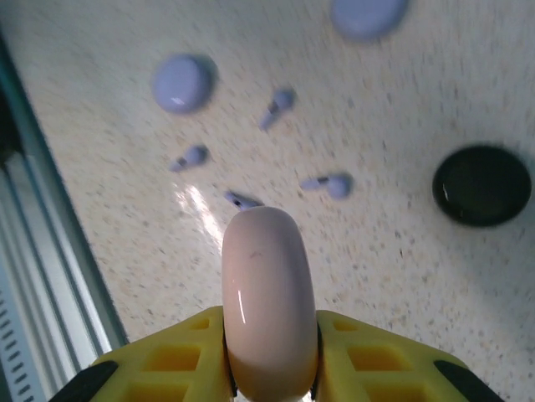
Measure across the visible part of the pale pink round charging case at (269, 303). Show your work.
Real size ≈ 2.0 cm
Endpoints: (223, 309), (314, 299)
Apparent size = √((314 − 223)² + (309 − 299)²) = 92 px
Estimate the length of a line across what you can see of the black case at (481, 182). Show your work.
Real size ≈ 4.7 cm
Endpoints: (481, 145), (481, 226)
Apparent size = 226 − 145 = 81 px
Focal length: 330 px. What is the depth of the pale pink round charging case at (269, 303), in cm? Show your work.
Depth = focal length × real size / apparent size = 330 × 2.0 / 92 = 7.2 cm
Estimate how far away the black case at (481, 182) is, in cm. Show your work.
Depth = focal length × real size / apparent size = 330 × 4.7 / 81 = 19.1 cm
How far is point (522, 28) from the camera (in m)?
0.20
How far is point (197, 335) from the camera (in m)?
0.07
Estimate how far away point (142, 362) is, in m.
0.06
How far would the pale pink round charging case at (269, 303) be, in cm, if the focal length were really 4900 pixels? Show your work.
Depth = focal length × real size / apparent size = 4900 × 2.0 / 92 = 106.5 cm
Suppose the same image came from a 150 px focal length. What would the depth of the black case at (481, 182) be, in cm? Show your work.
Depth = focal length × real size / apparent size = 150 × 4.7 / 81 = 8.7 cm
